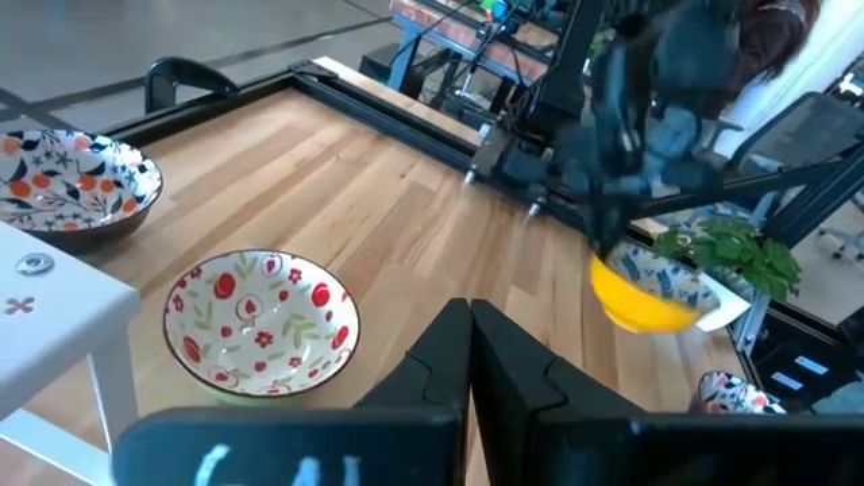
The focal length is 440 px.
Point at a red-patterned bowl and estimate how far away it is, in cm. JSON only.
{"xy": [259, 317], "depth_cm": 33.1}
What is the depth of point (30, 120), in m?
1.63
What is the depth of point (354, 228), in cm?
47.3
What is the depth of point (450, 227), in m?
0.54
